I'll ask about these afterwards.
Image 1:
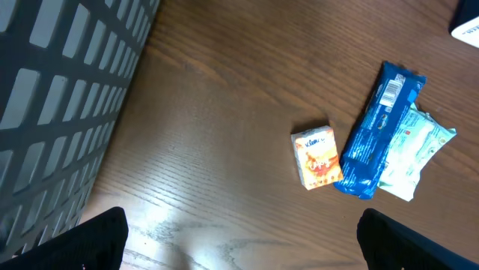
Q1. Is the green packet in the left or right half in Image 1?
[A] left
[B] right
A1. B

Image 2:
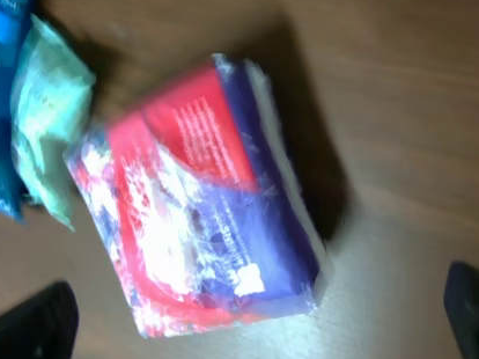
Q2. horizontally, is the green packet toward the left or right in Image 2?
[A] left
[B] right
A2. A

